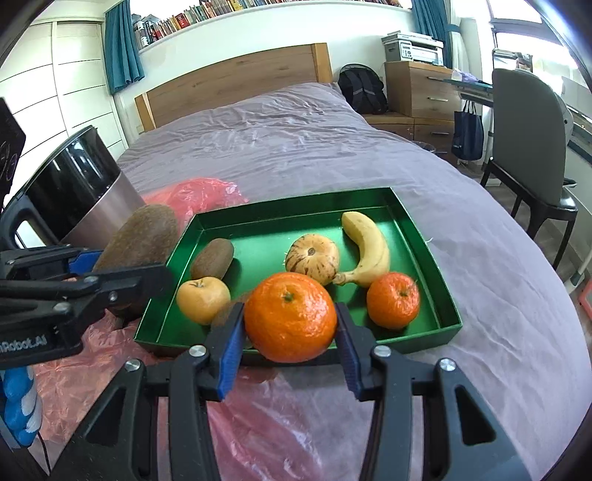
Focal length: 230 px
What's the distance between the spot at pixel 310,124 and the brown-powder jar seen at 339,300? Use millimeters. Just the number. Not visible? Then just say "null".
null
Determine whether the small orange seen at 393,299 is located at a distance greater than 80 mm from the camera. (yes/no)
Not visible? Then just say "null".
Yes
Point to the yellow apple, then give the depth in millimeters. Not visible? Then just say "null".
202,300, 194 mm
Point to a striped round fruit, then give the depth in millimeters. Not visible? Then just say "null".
313,257, 206 mm
